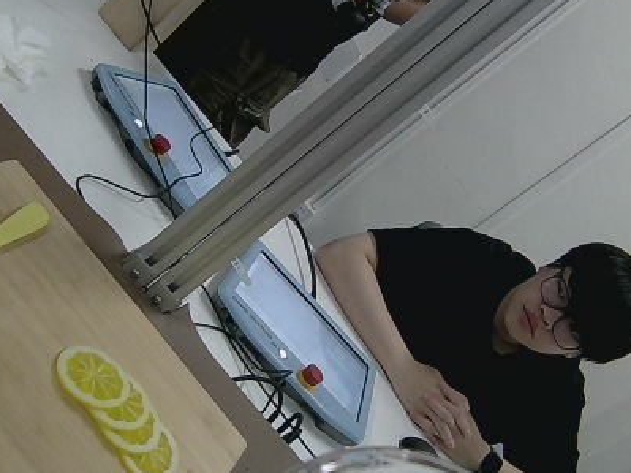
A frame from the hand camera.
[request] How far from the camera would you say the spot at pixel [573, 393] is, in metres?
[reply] Its depth is about 1.41 metres.
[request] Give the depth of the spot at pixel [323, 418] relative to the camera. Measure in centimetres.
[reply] 99 centimetres, roughly.
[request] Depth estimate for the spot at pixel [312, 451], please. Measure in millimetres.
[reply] 967 millimetres, roughly.
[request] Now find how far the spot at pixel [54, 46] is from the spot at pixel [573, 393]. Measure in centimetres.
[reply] The distance is about 111 centimetres.
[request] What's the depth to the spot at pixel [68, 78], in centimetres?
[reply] Approximately 107 centimetres.
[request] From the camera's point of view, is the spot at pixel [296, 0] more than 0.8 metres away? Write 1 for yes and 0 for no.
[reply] 1
